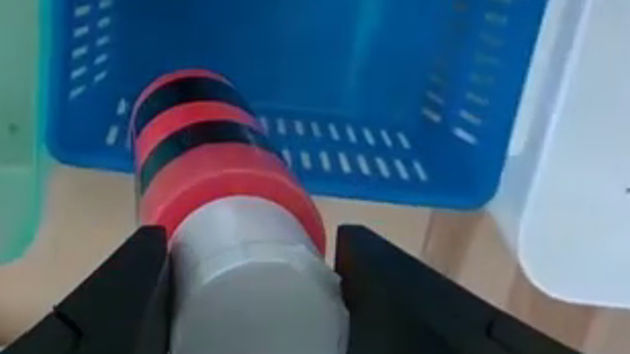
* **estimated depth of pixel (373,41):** 269 millimeters
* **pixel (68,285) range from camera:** 290 millimeters
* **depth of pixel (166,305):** 87 millimeters
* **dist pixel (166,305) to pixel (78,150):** 141 millimeters
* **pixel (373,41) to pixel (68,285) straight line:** 171 millimeters
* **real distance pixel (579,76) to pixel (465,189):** 84 millimeters
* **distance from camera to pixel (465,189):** 243 millimeters
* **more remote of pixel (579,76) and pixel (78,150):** pixel (579,76)
